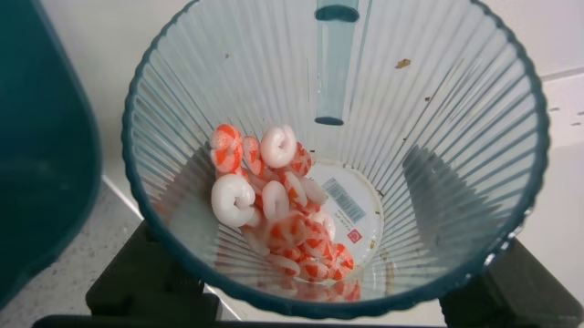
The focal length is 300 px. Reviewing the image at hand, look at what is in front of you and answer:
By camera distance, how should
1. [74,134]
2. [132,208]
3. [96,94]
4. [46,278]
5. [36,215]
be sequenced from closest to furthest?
[36,215] → [74,134] → [46,278] → [96,94] → [132,208]

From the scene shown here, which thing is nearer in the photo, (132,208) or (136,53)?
(136,53)

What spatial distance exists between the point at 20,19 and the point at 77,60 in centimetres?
6.4

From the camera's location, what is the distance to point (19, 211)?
0.14 m

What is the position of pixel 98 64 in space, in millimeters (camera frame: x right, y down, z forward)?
(-142, -76, 217)

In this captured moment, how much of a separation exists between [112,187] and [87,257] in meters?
0.07

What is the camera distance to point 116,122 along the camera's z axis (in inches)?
9.92

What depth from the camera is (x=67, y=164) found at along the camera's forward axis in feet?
0.51

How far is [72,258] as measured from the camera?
0.23 meters

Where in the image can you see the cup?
(438,137)

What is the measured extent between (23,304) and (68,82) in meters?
0.14

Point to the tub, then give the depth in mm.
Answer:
(36,155), 152 mm

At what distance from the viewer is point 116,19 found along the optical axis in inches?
7.86

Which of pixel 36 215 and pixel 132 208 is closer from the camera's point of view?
pixel 36 215

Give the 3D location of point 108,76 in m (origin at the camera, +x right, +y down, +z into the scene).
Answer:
(-0.139, -0.069, 0.224)

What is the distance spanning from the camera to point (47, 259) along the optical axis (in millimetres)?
126

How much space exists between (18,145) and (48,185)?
0.091 feet

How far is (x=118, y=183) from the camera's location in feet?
0.97

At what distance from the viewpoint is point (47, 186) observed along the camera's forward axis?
0.15m
